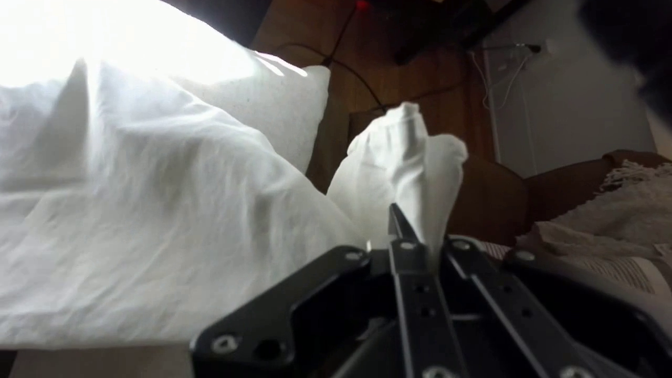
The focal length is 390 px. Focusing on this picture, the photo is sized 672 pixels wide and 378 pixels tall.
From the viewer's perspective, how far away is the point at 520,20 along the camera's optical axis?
5.982 feet

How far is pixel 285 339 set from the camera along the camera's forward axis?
8.8 centimetres

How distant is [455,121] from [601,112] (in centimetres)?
54.4

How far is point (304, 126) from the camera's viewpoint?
0.413m

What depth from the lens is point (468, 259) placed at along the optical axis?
0.120 m

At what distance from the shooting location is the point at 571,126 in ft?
4.936

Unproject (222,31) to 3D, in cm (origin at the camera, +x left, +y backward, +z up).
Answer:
(20.4, -67.5, 27.9)

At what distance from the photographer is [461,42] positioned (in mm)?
1950

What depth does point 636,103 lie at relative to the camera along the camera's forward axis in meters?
1.307

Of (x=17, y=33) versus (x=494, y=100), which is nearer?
(x=17, y=33)

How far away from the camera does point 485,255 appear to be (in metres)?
0.123

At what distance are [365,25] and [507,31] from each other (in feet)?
2.489

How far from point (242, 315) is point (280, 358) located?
0.049 feet

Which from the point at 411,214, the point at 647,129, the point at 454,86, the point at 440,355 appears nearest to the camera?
the point at 440,355

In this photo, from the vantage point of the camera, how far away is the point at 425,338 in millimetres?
78

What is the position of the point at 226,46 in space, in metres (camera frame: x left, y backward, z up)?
(0.111, -0.381, 0.142)

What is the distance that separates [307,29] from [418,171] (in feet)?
4.752

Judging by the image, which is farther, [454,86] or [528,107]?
[454,86]

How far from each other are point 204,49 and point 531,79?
1.710m

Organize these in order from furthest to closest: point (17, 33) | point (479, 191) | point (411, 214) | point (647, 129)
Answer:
point (647, 129)
point (479, 191)
point (17, 33)
point (411, 214)

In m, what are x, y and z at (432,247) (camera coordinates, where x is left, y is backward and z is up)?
(-0.034, -0.140, -0.021)

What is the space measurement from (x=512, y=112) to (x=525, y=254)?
6.056ft
